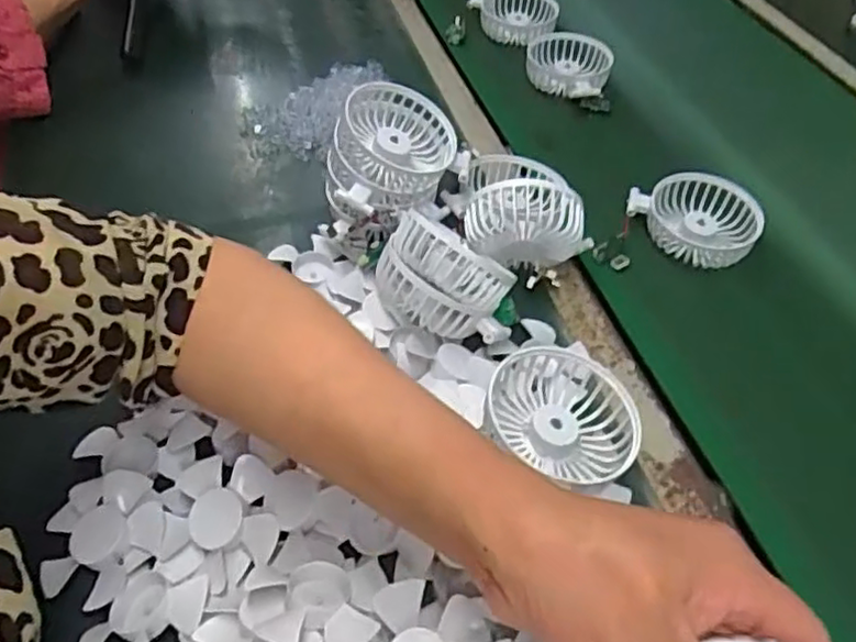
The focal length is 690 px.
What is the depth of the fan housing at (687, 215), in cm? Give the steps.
Edge pixels: (626, 215), (764, 215)
Physical span ≈ 11.8 cm
Span in pixels = 764 - 626 = 138 px
Depth = focal length · physical span / span in pixels = 690 · 11.8 / 138 = 59.0 cm
